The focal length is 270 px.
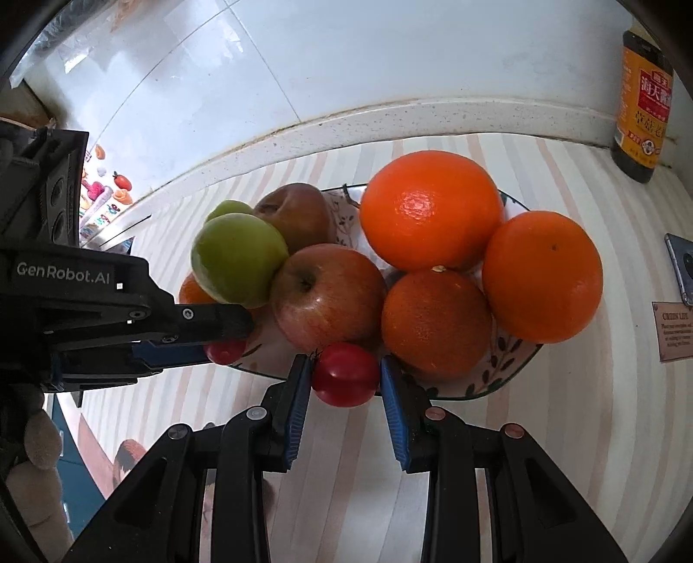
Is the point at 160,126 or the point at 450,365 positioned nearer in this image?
the point at 450,365

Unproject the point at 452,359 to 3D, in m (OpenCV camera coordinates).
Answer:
(0.046, 0.028, 0.106)

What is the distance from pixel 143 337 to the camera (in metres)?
0.083

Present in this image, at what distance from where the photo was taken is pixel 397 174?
0.414ft

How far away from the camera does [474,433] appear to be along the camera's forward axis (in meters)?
0.068

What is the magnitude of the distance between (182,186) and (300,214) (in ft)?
1.214

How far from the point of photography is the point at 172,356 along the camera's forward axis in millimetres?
117

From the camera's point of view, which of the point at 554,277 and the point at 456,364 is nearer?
the point at 554,277

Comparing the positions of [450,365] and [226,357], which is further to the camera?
[226,357]

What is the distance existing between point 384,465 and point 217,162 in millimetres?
424

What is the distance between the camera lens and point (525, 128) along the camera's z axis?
204 mm

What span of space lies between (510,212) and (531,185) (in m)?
0.072

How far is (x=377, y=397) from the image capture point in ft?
0.510

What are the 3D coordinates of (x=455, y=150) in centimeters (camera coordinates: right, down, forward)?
(11.4, -14.8, 23.0)

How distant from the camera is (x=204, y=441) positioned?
0.065m

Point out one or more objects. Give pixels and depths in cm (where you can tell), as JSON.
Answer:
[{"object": "blue card", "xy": [682, 268]}, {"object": "small label", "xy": [672, 331]}, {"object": "floral plate", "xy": [490, 380], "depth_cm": 11.4}, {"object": "dark sauce bottle", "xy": [642, 100]}]

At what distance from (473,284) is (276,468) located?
0.351ft

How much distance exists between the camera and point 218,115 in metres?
0.271
